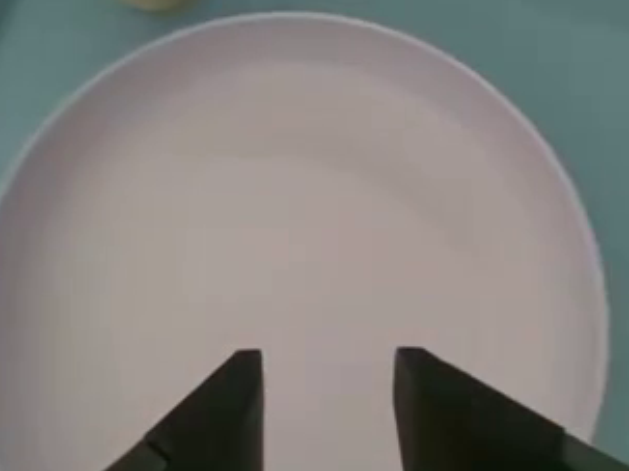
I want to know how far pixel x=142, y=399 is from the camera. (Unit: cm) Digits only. 28.1
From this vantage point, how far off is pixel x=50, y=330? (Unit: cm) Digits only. 27.1
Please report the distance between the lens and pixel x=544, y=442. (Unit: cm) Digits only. 7.4
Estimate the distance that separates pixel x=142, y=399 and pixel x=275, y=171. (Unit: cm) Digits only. 11.7
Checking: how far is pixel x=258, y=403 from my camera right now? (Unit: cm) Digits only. 8.8
